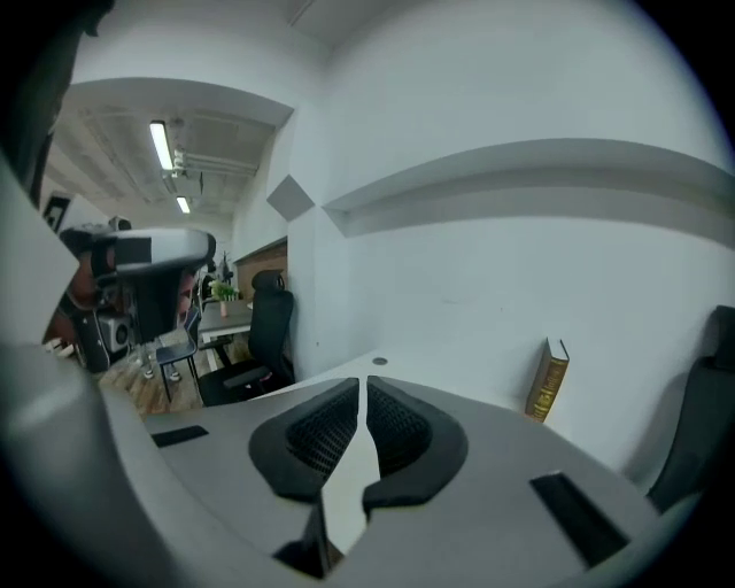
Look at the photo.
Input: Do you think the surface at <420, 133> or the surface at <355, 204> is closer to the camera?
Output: The surface at <420, 133> is closest.
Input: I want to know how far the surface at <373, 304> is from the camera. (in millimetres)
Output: It's about 854 millimeters away.
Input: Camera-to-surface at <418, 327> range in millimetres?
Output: The surface at <418, 327> sits about 689 millimeters away.
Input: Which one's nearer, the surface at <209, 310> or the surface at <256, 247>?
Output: The surface at <209, 310>, by the look of it.
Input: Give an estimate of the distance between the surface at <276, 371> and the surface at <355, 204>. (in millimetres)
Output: Around 1085 millimeters.
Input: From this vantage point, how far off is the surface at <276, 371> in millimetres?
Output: I'd say 960 millimeters.
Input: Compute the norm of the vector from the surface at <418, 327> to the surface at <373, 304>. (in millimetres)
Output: Straight line: 257 millimeters.
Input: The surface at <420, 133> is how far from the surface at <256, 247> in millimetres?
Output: Just about 2281 millimeters.
